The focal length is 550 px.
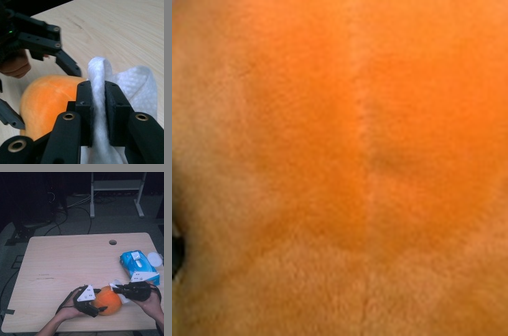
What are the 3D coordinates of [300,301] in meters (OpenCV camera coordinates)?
(-0.005, 0.018, 0.074)

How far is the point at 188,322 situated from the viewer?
8.1 cm

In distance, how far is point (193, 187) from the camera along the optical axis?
0.269 ft

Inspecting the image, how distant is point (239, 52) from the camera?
0.081m

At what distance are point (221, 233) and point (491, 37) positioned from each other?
0.049m

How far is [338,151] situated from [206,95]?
0.075 feet

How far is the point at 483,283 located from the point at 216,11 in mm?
56

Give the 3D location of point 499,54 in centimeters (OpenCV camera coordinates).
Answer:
(2.4, -1.7, 8.2)

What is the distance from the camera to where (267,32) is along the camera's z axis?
0.080m

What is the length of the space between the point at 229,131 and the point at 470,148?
0.112ft

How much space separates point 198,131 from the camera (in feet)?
0.269

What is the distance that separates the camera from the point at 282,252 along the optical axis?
75 millimetres

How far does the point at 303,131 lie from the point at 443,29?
2.6 centimetres

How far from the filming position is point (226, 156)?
79mm

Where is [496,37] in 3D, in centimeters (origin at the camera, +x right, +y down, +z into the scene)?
(2.3, -2.0, 8.3)

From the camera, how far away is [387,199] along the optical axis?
74 mm

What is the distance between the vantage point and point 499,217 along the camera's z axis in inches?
3.03
